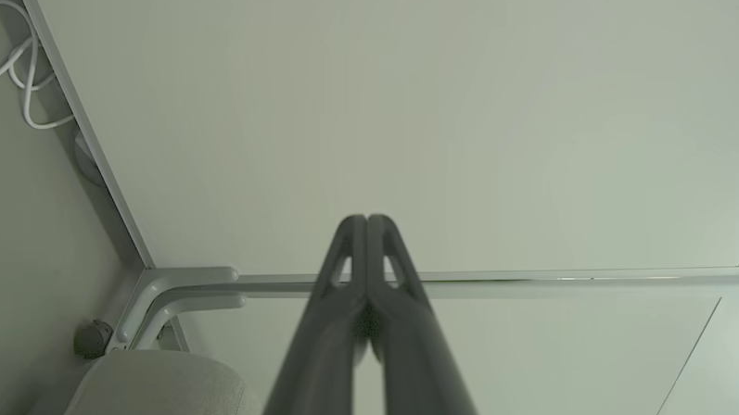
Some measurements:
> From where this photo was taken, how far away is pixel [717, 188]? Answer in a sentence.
Pixel [717, 188] sits 0.753 m from the camera.
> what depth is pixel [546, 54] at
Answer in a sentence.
Pixel [546, 54] is at a depth of 0.623 m.
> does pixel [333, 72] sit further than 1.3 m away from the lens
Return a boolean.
false
